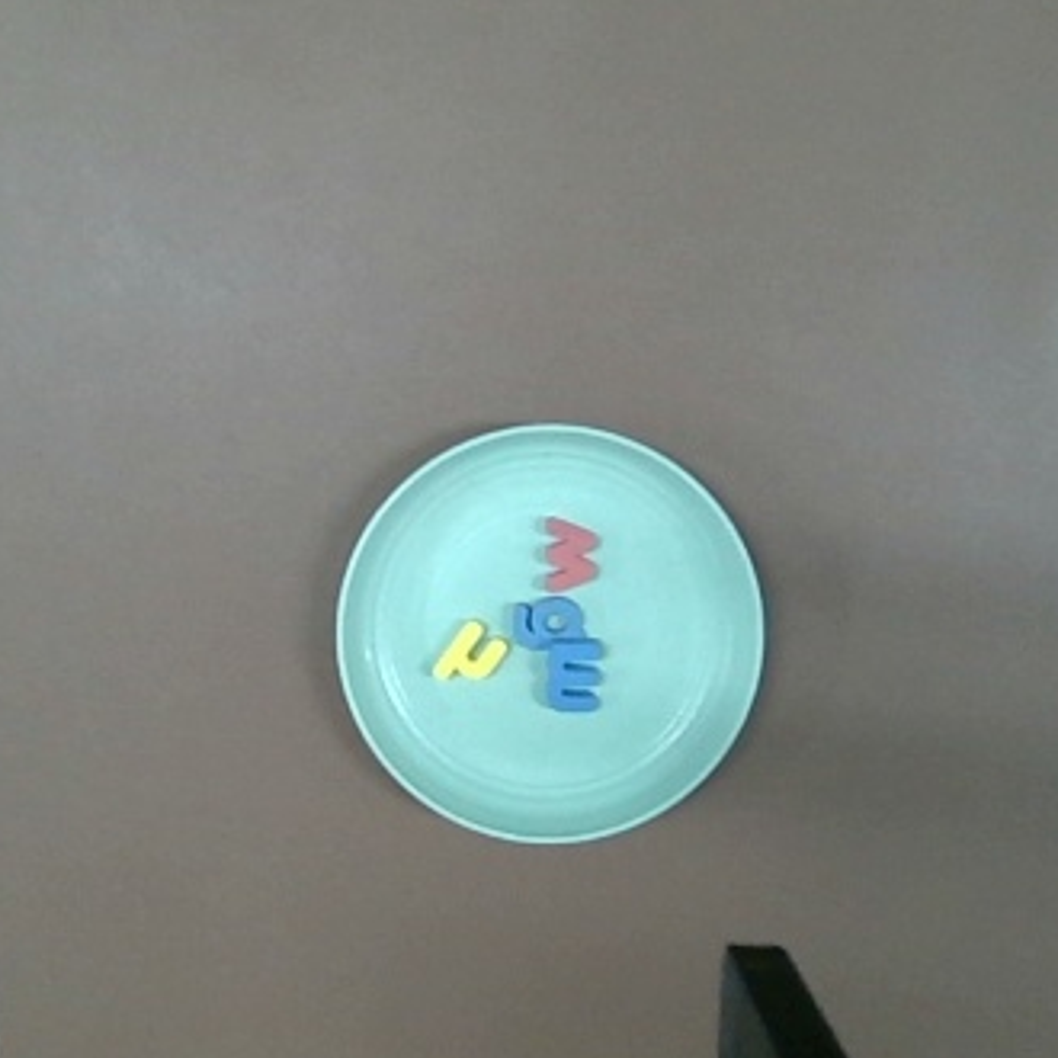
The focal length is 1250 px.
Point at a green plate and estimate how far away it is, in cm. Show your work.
Pixel: (514, 764)
Edges: (338, 634), (764, 634)
Size in the image = 764 - 338 = 426 px
Physical size ~ 20.1 cm
Depth = focal length * physical size / size in the image = 1250 * 20.1 / 426 = 59.0 cm
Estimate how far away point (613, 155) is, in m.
0.59
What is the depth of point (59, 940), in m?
0.63
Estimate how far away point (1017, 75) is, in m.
0.58
